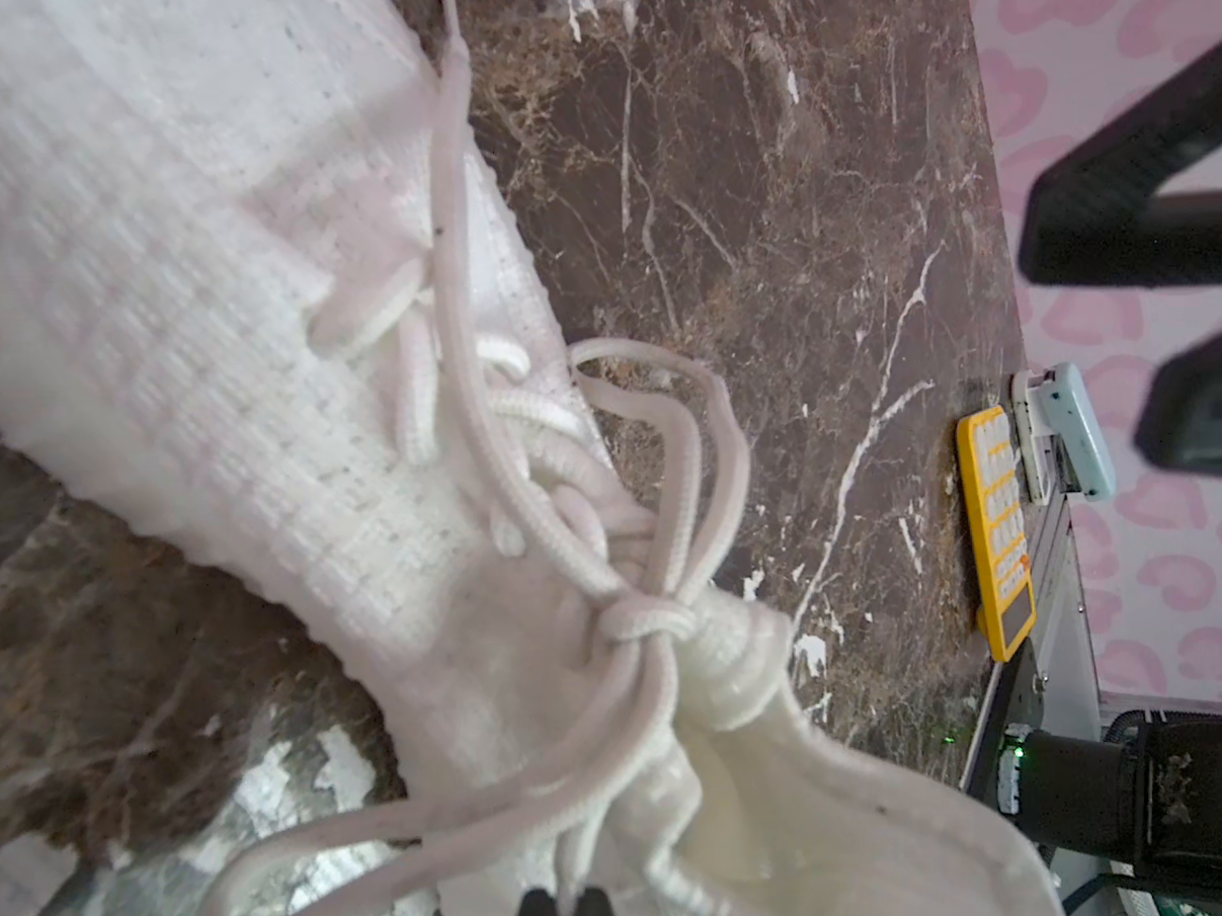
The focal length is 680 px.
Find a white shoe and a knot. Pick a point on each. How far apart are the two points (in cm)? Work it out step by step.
White shoe: at (136, 149), depth ≈ 7.9 cm
Knot: at (635, 617), depth ≈ 9.1 cm
Offset in the image plane ≈ 7.9 cm
Depth offset = 9.1 − 7.9 = 1.2 cm
Straight-line distance = √(offset in the image plane² + depth offset²) = √(7.9² + 1.2²) = 8.0 cm
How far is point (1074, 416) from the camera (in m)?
0.488
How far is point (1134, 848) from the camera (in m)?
0.358
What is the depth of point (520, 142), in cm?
17.0
